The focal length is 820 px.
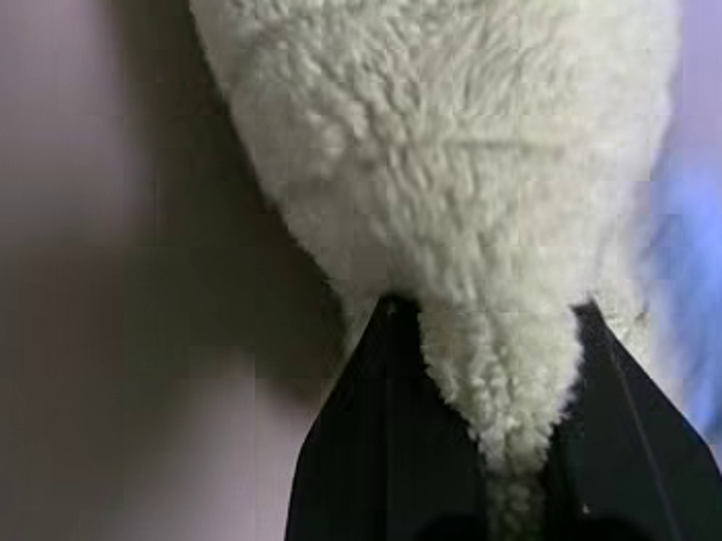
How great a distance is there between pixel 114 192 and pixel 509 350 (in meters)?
0.053

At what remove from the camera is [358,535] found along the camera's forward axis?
0.062m

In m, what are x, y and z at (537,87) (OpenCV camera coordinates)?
(0.015, -0.016, 0.069)

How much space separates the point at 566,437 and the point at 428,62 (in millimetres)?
33

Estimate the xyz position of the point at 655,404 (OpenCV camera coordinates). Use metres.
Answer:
(0.025, 0.011, 0.069)

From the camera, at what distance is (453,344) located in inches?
2.68

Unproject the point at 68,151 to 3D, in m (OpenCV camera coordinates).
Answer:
(-0.033, -0.014, 0.092)

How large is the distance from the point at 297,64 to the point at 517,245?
2.6 cm

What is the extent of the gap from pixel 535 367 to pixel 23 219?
56 millimetres

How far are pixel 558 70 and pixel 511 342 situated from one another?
0.024 metres

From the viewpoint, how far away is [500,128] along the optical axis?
68mm

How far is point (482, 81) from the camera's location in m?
0.069

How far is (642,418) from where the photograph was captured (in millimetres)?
68

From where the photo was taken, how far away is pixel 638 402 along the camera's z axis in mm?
69

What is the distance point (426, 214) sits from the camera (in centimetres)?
6.8

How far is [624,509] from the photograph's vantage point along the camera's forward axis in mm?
62

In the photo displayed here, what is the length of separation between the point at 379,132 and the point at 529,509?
0.034 m

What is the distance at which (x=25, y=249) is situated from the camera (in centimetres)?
8.8
